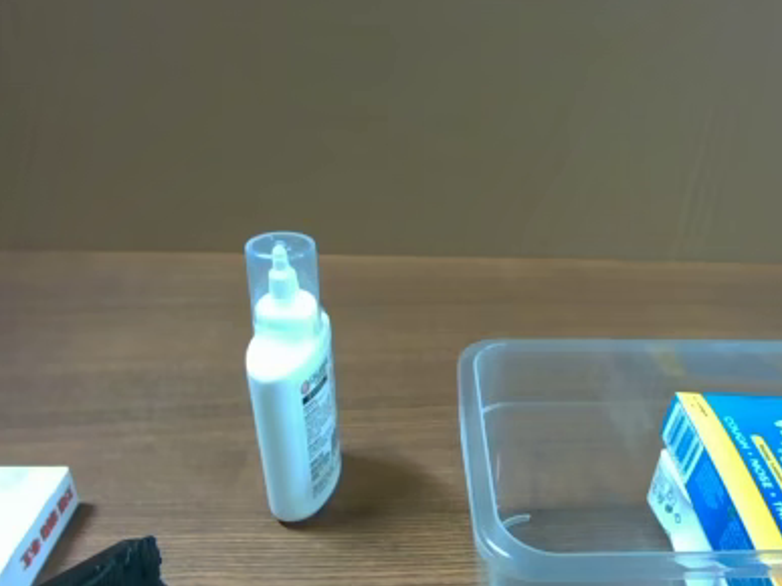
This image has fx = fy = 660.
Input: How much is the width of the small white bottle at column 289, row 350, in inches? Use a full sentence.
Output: Side to side, the width of the small white bottle at column 289, row 350 is about 1.5 inches.
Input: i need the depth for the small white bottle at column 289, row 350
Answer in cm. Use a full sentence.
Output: The depth of the small white bottle at column 289, row 350 is 28.6 centimeters.
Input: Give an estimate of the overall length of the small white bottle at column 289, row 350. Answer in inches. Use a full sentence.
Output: The longest measurement of the small white bottle at column 289, row 350 is around 5.6 inches.
